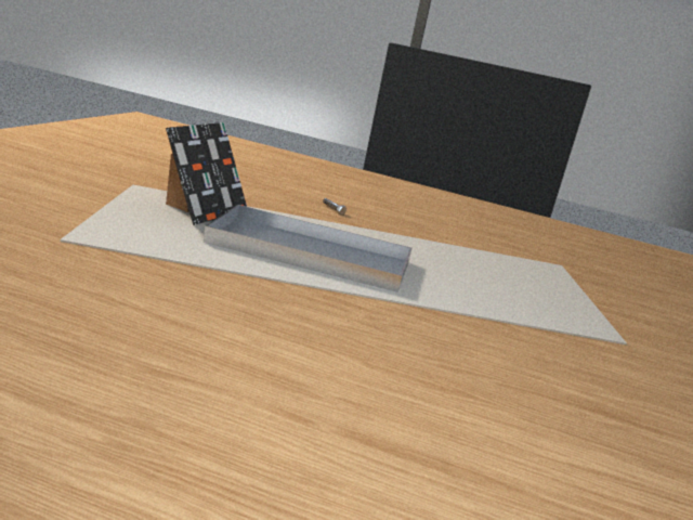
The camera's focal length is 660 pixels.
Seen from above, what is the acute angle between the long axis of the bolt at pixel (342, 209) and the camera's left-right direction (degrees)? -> 53
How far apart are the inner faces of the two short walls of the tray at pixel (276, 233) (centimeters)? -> 21.0
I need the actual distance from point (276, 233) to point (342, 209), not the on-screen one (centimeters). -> 15.9
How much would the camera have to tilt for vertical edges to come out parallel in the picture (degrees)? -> 20
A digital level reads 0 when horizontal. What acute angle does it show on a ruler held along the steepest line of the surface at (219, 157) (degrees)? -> 62
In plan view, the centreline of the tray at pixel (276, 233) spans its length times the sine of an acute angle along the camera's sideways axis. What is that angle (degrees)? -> 82
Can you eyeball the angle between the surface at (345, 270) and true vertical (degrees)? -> 0
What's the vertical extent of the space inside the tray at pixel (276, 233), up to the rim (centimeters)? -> 1.6
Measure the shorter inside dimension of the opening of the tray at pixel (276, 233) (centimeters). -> 9.6
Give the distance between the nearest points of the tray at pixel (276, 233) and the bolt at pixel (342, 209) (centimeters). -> 12.6
